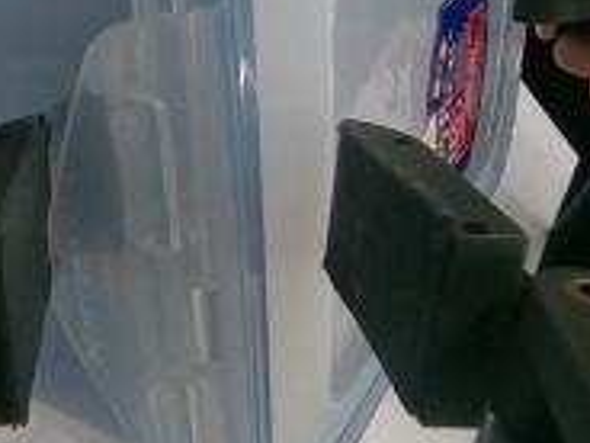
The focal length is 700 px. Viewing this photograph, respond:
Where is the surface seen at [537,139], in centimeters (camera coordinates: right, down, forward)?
(16.9, -6.0, 54.4)

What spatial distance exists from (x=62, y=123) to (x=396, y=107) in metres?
0.099

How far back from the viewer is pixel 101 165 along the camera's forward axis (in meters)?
0.105

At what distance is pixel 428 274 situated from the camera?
0.088 meters

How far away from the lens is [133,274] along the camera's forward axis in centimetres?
11.3

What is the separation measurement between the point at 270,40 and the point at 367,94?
0.218ft

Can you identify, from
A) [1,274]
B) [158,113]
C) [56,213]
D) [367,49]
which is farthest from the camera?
[367,49]

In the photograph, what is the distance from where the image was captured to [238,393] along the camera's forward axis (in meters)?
0.114

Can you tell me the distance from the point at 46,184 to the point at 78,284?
2.4 centimetres

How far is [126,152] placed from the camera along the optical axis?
101mm

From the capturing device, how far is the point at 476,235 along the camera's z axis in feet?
0.275

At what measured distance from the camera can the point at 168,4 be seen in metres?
0.092

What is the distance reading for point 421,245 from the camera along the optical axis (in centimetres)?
9.0

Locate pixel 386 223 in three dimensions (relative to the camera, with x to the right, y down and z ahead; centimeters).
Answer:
(1.2, 0.0, 10.0)

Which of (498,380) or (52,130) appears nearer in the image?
(498,380)

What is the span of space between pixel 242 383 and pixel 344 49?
7.4 cm

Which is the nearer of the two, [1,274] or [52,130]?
[1,274]

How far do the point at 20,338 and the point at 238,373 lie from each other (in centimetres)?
4.0

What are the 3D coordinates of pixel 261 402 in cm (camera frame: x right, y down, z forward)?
(-0.6, 3.0, 11.7)

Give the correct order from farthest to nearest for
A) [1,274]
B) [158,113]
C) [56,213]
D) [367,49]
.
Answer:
1. [367,49]
2. [56,213]
3. [158,113]
4. [1,274]

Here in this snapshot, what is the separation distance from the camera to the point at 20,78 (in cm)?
11.6

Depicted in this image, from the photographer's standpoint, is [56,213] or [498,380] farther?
[56,213]

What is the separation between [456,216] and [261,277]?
3.3 cm
